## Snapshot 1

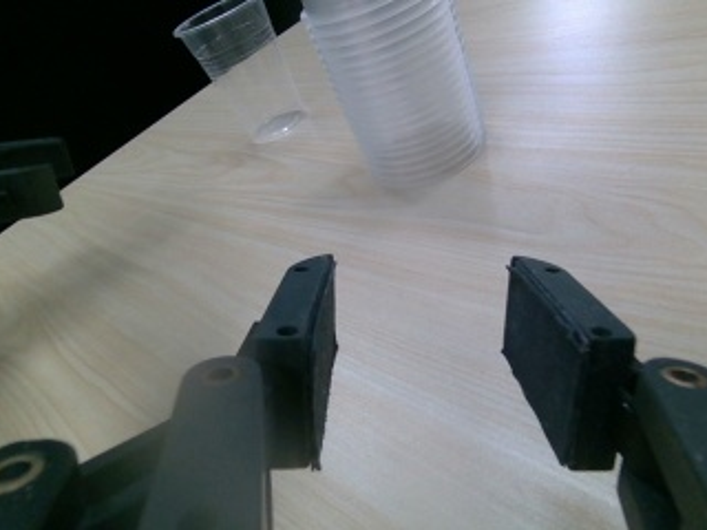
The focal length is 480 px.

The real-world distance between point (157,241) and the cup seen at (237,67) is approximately 0.13 m.
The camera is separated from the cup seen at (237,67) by 0.34 m.
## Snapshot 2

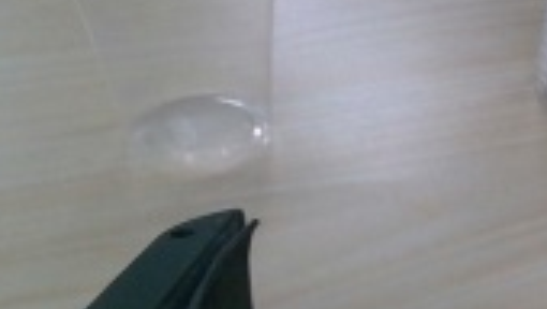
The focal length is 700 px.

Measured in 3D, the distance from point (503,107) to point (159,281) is 0.21 m.
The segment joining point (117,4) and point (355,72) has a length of 0.11 m.
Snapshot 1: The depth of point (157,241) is 0.33 m.
